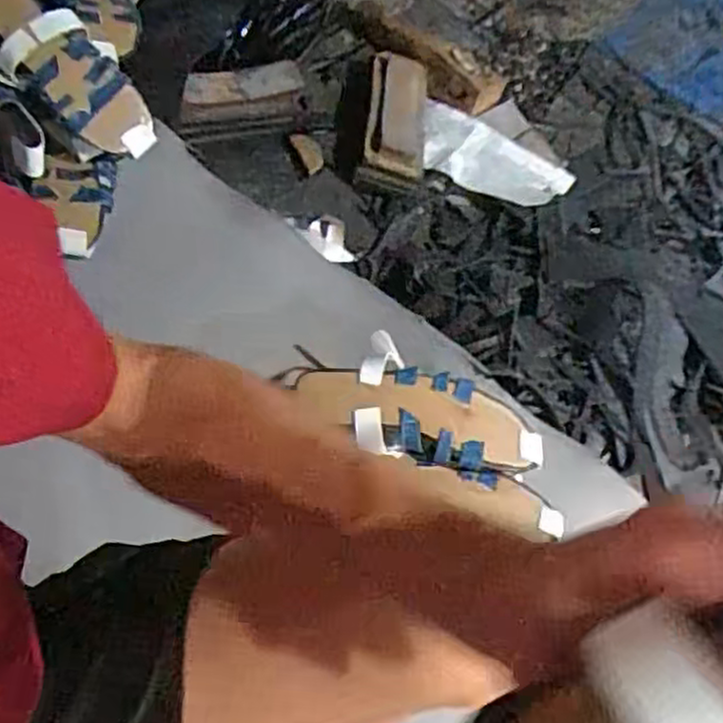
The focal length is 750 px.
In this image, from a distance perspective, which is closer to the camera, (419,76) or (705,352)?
(705,352)

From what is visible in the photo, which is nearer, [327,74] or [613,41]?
[327,74]

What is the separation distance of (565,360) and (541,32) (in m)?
0.653

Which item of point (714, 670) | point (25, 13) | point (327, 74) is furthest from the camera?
point (327, 74)

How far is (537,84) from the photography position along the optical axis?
1.228 metres

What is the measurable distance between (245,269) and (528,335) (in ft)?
1.154

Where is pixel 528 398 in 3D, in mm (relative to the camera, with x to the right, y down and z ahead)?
(190, 43, 868)

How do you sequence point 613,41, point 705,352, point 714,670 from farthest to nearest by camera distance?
point 613,41 → point 705,352 → point 714,670

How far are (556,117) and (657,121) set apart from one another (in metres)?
0.160

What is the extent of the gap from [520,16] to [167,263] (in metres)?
0.758

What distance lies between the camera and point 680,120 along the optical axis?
4.037ft

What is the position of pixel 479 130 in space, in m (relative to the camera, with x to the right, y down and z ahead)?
(0.176, -0.345, 1.155)

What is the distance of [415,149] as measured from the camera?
1.042 meters

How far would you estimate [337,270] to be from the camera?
92.2 cm

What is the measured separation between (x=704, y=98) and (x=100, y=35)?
935mm

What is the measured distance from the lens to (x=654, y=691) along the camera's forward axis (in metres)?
0.208

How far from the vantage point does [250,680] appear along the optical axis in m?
0.418

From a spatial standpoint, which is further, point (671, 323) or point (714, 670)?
point (671, 323)

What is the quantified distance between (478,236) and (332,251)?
199mm

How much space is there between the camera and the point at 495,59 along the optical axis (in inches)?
48.36

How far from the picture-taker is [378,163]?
104.3 cm

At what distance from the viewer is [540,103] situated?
1216mm

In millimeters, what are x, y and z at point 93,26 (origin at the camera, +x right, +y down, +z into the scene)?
(-336, -419, 936)
